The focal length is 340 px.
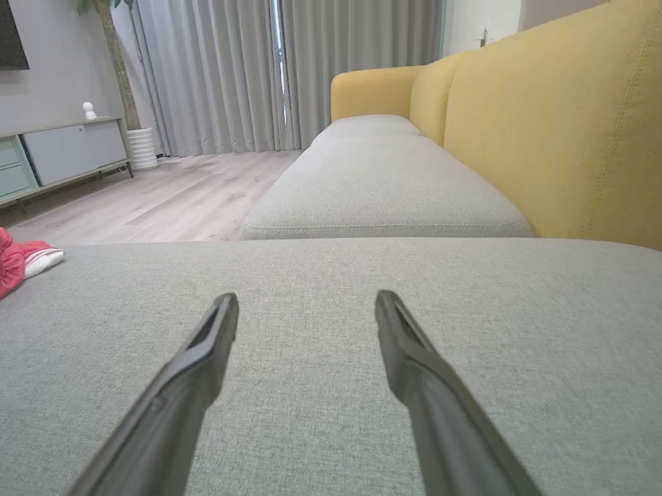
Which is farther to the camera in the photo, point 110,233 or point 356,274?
point 110,233

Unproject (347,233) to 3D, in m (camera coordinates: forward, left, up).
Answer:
(0.628, -0.029, 0.025)

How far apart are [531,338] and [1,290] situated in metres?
0.522

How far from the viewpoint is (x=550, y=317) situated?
0.927 ft

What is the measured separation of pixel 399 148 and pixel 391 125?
0.839m

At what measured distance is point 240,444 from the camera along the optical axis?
18.2cm

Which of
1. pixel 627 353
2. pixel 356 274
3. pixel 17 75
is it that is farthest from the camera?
pixel 17 75

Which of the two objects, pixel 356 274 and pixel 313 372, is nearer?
pixel 313 372

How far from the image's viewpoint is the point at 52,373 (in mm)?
230

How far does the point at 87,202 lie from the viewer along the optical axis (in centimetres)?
219.4

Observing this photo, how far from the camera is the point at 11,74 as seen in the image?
2.139 m

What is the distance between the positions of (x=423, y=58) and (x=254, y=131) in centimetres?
178.7

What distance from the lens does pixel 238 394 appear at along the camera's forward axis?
212mm

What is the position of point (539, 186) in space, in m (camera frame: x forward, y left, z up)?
(0.668, -0.386, 0.113)

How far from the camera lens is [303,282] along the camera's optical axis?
0.337 meters

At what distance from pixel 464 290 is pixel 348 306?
0.363 feet

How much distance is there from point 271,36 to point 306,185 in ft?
10.642

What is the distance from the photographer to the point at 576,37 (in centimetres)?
60.9

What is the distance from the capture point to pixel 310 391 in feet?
0.703

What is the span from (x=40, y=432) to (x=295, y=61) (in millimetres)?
3772

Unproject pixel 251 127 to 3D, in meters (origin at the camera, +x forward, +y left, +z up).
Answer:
(3.696, 0.861, 1.292)

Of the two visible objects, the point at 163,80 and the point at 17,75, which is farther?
the point at 163,80

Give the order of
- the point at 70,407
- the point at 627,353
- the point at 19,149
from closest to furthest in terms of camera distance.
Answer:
the point at 70,407 → the point at 627,353 → the point at 19,149
